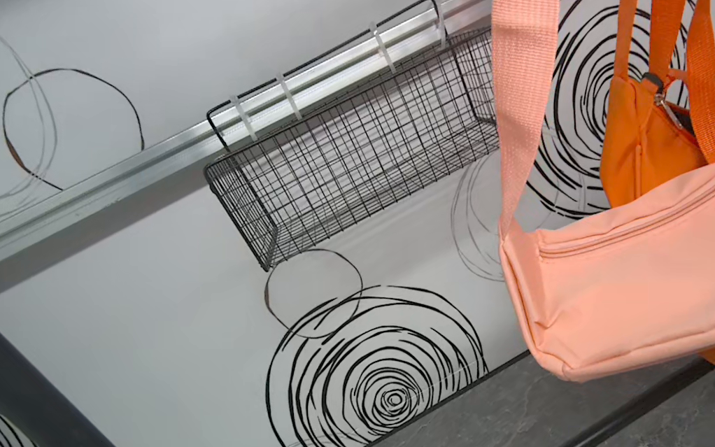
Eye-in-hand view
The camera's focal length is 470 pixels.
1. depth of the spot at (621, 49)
Roughly 0.328 metres
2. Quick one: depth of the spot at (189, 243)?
Roughly 0.607 metres
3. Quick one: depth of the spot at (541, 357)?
Roughly 0.268 metres
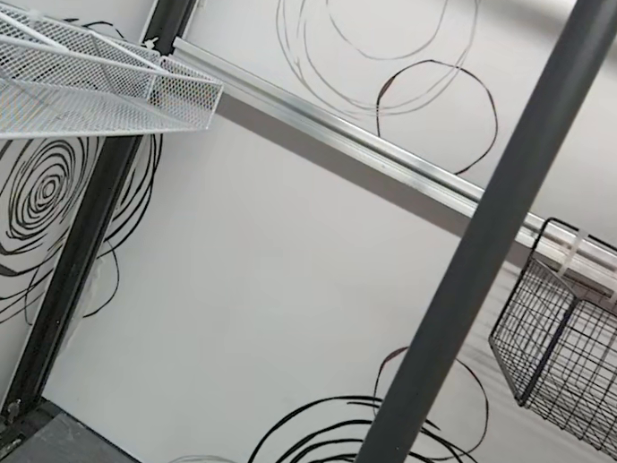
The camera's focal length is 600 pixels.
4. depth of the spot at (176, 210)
Roughly 0.697 metres
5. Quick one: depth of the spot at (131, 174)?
Roughly 0.690 metres
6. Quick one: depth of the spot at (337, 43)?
Roughly 0.634 metres
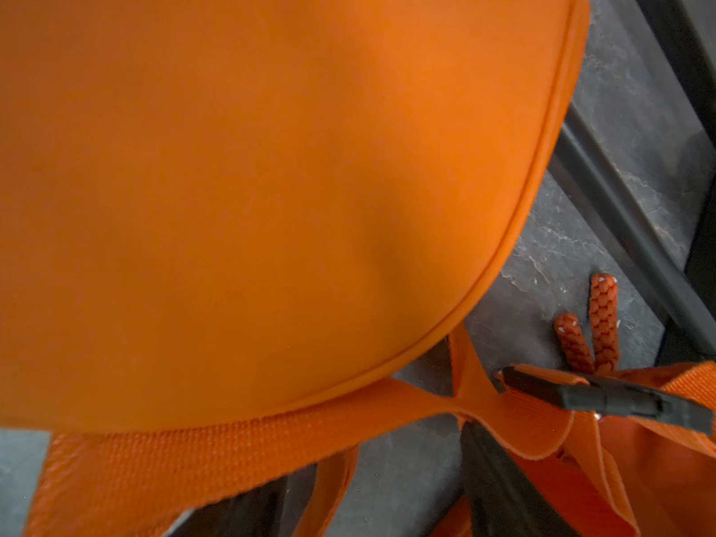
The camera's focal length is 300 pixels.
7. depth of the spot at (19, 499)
Roughly 0.102 metres
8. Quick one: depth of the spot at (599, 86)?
Roughly 0.219 metres
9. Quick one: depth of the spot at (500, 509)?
Roughly 0.067 metres
